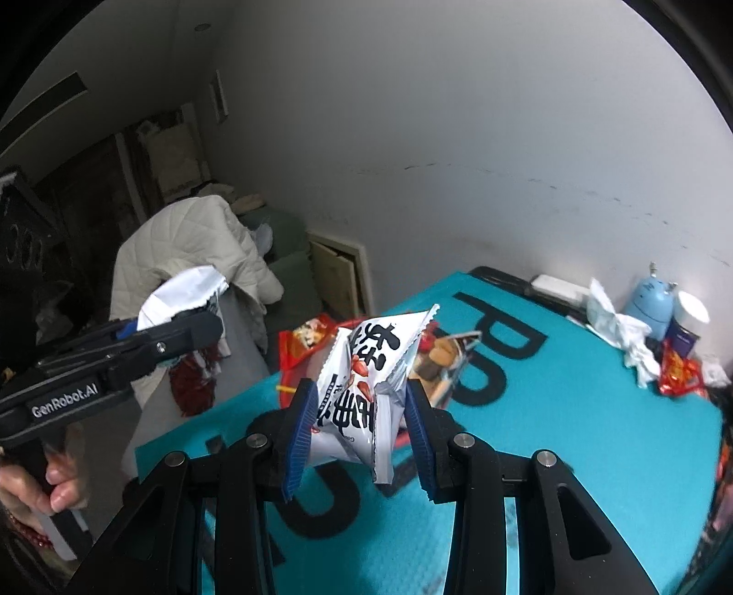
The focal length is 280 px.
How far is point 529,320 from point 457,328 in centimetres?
11.9

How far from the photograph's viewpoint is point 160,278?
0.597 metres

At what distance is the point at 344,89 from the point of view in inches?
23.50

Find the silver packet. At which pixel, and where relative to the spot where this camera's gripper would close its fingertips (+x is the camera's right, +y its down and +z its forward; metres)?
(183, 291), offset (-0.096, -0.048, 0.000)

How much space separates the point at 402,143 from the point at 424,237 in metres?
0.240

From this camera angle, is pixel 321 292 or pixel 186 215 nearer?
pixel 186 215

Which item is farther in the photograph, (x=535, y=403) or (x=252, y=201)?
(x=252, y=201)

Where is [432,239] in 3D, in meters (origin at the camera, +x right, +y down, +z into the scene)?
(0.173, -0.177, 0.652)

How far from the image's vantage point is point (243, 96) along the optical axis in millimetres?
1079

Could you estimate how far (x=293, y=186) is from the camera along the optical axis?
1.109m

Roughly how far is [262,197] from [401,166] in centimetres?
112.9

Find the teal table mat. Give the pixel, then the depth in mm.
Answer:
(573, 435), 220 mm

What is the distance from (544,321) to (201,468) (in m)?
0.447

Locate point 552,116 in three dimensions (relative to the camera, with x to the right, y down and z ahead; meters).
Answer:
(0.303, -0.311, 0.285)

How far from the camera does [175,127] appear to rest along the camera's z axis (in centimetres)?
192.1

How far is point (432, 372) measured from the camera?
237 millimetres

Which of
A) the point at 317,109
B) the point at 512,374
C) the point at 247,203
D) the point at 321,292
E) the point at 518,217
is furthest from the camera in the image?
the point at 247,203

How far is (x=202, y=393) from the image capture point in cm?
69.3

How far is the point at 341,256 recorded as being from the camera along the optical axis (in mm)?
1015
